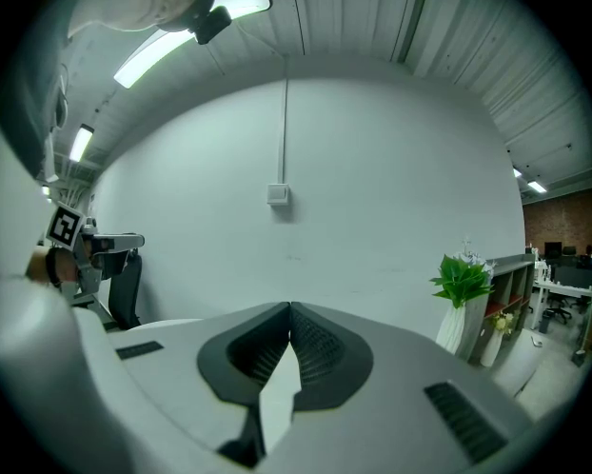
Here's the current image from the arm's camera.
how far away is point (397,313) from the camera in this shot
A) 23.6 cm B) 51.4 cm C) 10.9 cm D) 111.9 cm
B) 51.4 cm

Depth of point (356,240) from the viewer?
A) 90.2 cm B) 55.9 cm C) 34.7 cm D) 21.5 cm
B) 55.9 cm

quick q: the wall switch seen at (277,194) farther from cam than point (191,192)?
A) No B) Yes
A) No

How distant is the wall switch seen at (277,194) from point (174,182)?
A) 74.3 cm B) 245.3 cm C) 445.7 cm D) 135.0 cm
A) 74.3 cm

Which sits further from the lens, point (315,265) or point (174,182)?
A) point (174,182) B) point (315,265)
A) point (174,182)

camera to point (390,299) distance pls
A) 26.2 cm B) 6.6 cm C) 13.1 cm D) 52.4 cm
D) 52.4 cm

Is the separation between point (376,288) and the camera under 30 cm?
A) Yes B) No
B) No

